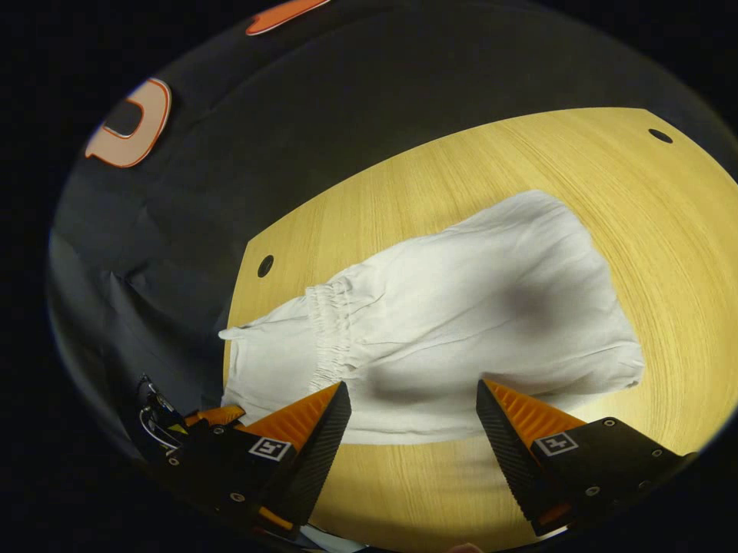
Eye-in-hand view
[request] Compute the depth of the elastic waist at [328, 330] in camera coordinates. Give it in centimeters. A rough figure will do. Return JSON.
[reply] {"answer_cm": 25}
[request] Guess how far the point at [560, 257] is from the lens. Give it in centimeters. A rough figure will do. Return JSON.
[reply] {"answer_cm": 15}
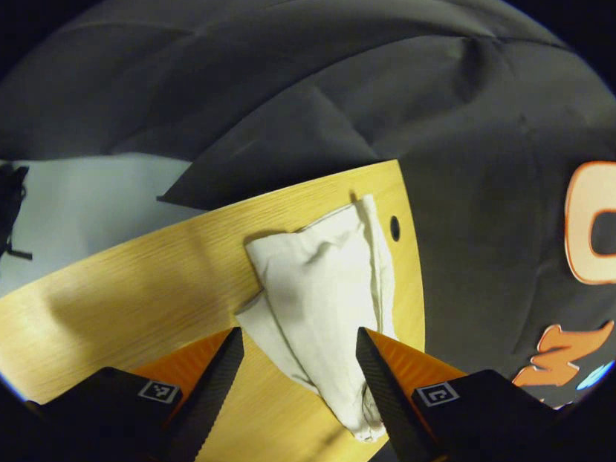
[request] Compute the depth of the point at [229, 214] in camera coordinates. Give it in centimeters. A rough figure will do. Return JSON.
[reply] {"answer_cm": 18}
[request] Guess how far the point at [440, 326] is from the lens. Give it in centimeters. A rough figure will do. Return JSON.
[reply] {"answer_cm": 51}
